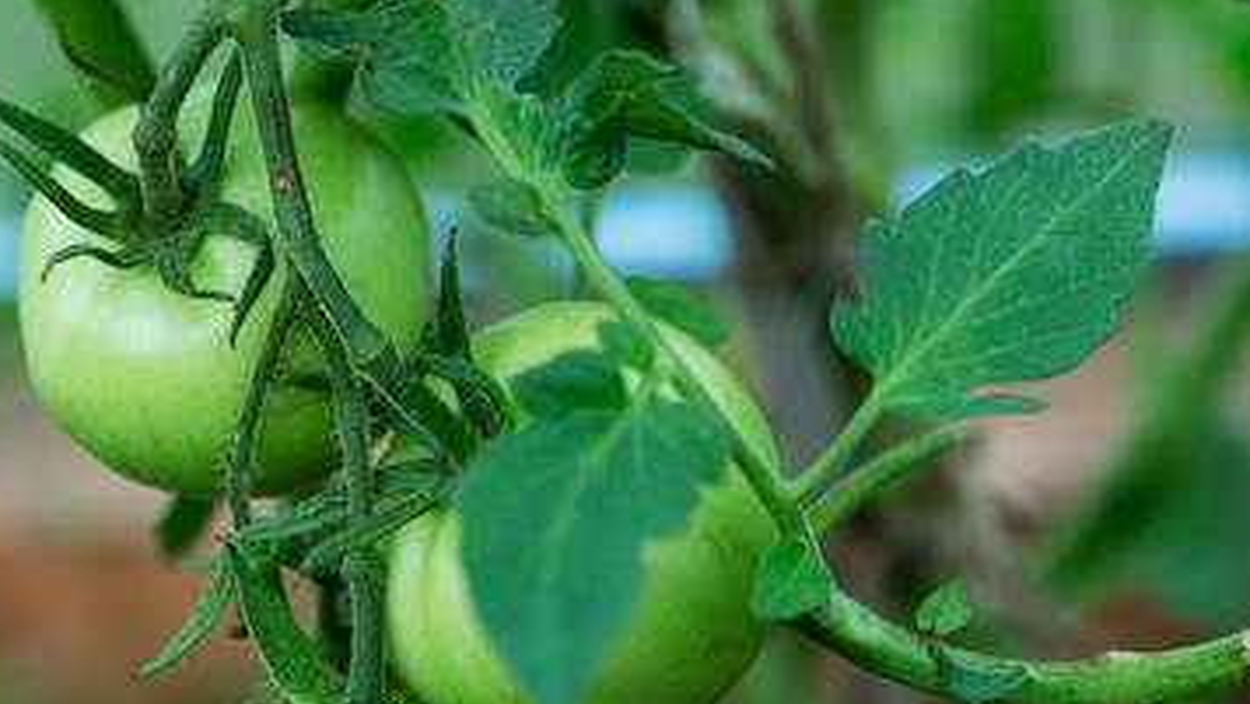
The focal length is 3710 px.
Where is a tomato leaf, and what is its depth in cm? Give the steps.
Location: (491, 71)
Endpoints: (295, 8), (768, 162)
Size in pixels = √((768 − 295)² + (162 − 8)²) = 497 px
Physical size ≈ 6.3 cm
Depth = focal length × physical size ÷ size in pixels = 3710 × 6.3 ÷ 497 = 47.0 cm
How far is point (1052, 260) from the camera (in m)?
0.461
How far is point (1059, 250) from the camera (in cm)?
46.1
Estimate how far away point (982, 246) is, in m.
0.463
